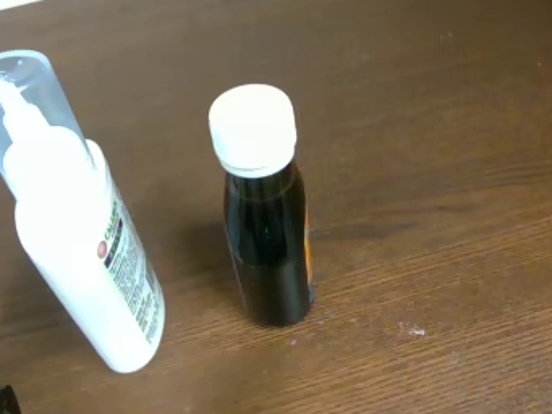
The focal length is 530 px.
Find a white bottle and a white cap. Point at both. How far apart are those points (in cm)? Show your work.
White bottle: at (75, 227), depth ≈ 18.0 cm
White cap: at (251, 110), depth ≈ 18.4 cm
Offset in the image plane ≈ 7.3 cm
Depth offset = 18.4 - 18.0 = 0.4 cm
Distance = √(offset in the image plane² + depth offset²) = √(7.3² + 0.4²) = 7.3 cm
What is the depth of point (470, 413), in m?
0.21
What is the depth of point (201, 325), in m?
0.26
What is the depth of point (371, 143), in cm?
33.5
